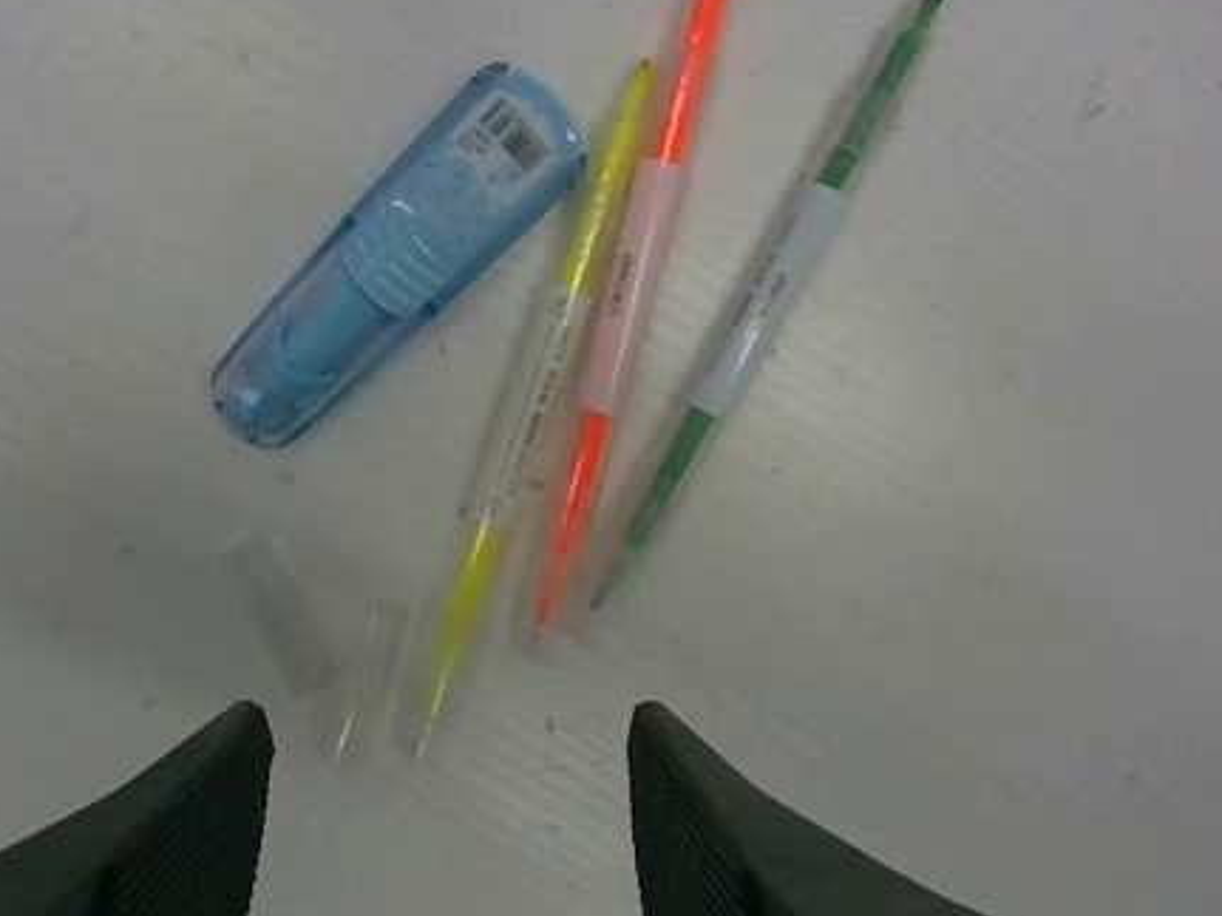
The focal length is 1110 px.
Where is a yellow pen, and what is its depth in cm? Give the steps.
Position in the image: (562, 316)
Endpoints: (407, 743), (651, 63)
Span in pixels = sqrt((651 - 407)^2 + (743 - 63)^2) = 722 px
True span: about 14.3 cm
Depth = focal length * true span / span in pixels = 1110 * 14.3 / 722 = 22.0 cm
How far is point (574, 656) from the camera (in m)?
0.23
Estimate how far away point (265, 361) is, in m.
0.21
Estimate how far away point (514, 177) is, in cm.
20.1
